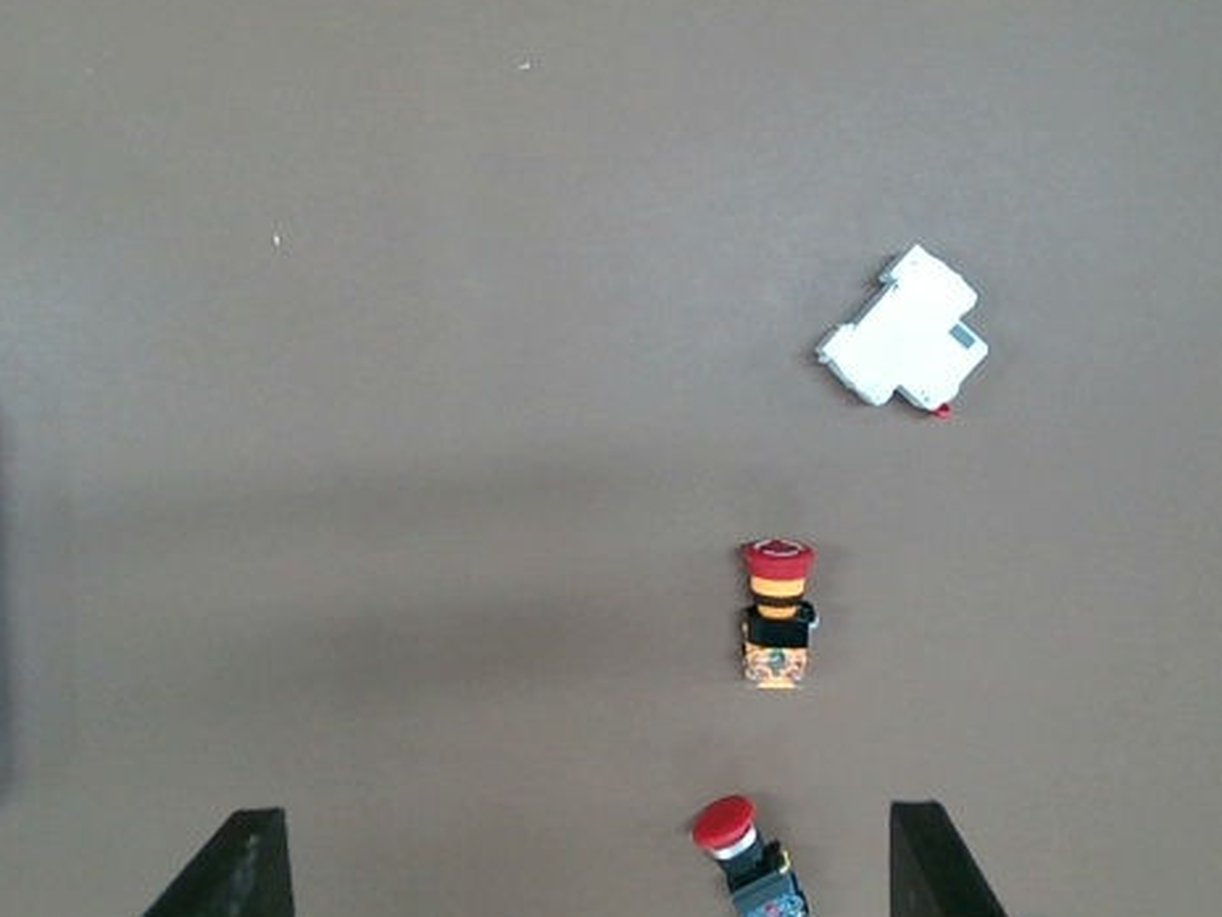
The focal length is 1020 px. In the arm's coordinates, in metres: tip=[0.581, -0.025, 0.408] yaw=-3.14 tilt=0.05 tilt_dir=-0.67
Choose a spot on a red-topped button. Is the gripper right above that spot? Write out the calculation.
Red-topped button: pixel (730, 818)
Going straight down, the gripper lands at: (660, 497)
Gap right in the picture ≈ 0.039 m
Gap up in the picture ≈ -0.181 m
Picture right, in the arm's axes = (cos(yaw), sin(yaw)) = (cos(-3.14), sin(-3.14)) = (-1.000, -0.002)
Picture up, in the arm's axes = (-sin(yaw), cos(yaw)) = (0.002, -1.000)
Move = gap right × picture right + gap up × picture up = 0.039 × (-1.000, -0.002) + (-0.181) × (0.002, -1.000) = (-0.039, 0.181) m
Goal = tip + move = (0.581, -0.025) + (-0.039, 0.181) = (0.542, 0.156) m
Distance to move = √((-0.039)² + 0.181²) = 0.185 m
Lined up (within 0.02 m)? 0.185 ≥ 0.02, so no
